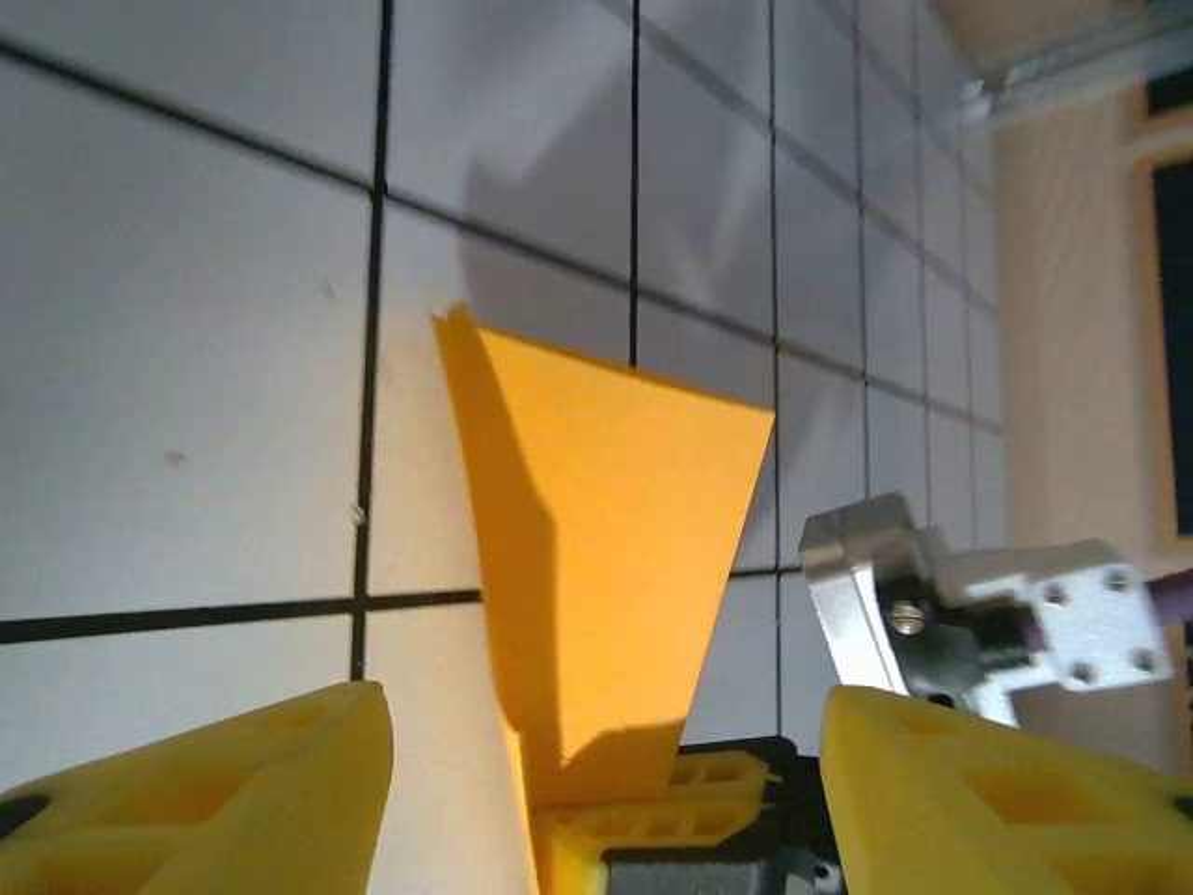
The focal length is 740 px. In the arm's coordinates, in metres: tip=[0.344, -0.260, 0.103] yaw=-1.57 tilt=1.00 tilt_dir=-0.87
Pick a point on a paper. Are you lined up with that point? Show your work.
Paper: at (616, 541)
Where the gripper would land if lowered vertically: (262, 647)
Offset right in the image ≈ 0.059 m
Offset up in the image ≈ 0.023 m
Image right, in the arm's axes = (cos(yaw), sin(yaw)) = (cos(-1.57), sin(-1.57)) = (0.001, -1.000)
Image up, in the arm's axes = (-sin(yaw), cos(yaw)) = (1.000, 0.001)
Move = offset right × image right + offset up × image up = 0.059 × (0.001, -1.000) + 0.023 × (1.000, 0.001) = (0.023, -0.059) m
New position = tip + move = (0.344, -0.260) + (0.023, -0.059) = (0.367, -0.319) m
Distance to move = √(0.023² + (-0.059)²) = 0.063 m
Lined up (within 0.02 m)? 0.063 ≥ 0.02, so no
